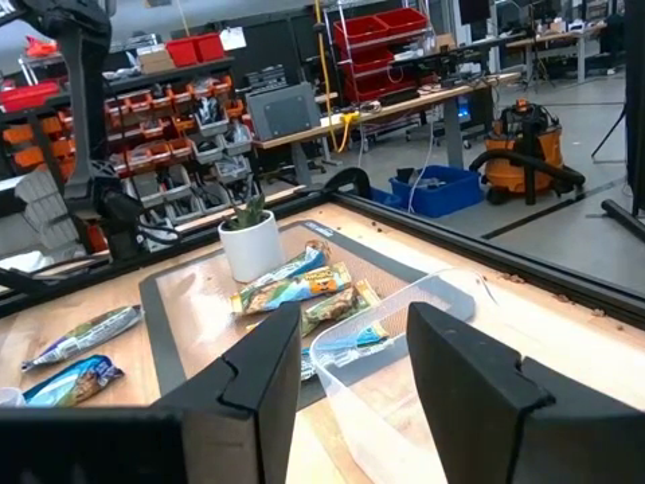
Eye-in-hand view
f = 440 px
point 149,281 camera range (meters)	0.637
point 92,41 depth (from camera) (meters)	0.632
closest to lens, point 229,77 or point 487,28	point 229,77
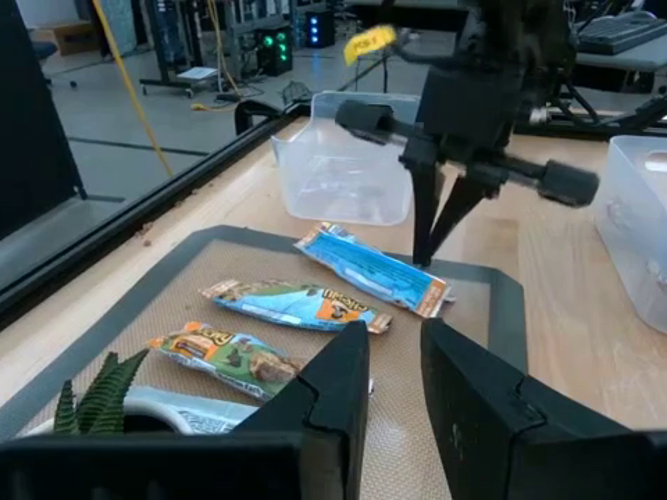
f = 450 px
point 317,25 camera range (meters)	5.423
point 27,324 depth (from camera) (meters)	0.329
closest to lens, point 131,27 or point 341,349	point 341,349
